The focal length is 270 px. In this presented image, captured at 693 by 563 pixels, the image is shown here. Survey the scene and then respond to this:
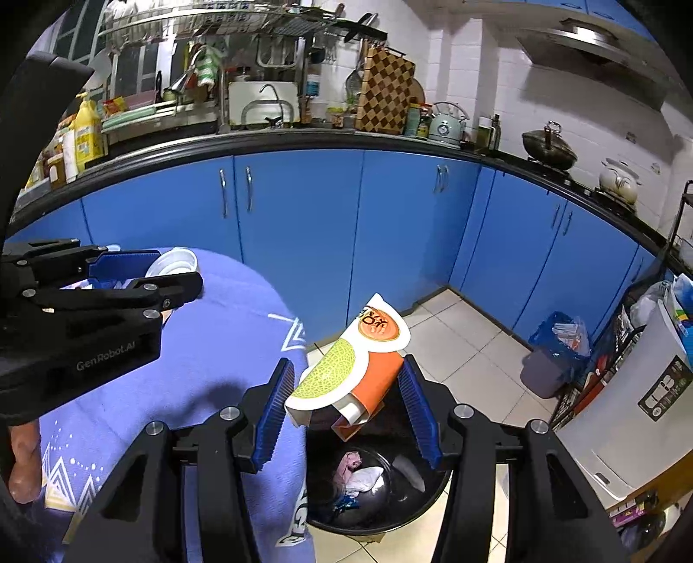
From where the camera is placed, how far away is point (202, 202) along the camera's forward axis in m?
0.52

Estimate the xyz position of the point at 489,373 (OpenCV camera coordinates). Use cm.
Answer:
(62.4, 34.2, 100.8)

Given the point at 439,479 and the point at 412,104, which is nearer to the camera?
the point at 439,479

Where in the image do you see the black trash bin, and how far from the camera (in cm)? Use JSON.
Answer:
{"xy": [377, 488], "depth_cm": 40.2}

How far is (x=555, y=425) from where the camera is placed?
0.62 m

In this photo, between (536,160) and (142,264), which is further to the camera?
(536,160)

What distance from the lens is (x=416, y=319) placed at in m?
1.27

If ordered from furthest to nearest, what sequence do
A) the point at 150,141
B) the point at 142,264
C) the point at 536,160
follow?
the point at 536,160, the point at 150,141, the point at 142,264

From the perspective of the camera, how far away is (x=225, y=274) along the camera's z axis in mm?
376

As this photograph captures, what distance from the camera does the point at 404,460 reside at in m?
0.39

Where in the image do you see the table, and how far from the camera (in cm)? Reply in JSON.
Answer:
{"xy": [206, 360], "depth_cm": 24.6}

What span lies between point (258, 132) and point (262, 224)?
0.25m

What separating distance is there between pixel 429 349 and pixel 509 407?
17.52 inches

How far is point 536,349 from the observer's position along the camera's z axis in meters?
0.90

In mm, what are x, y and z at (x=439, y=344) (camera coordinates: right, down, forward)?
(421, 225, 1139)

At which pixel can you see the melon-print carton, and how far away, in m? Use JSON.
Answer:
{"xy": [351, 371], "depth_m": 0.108}

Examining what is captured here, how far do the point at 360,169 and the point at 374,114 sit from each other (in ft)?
1.88

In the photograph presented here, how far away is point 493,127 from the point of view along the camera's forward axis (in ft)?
3.85

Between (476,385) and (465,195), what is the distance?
0.85 metres

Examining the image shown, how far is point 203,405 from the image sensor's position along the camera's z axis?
0.20 m
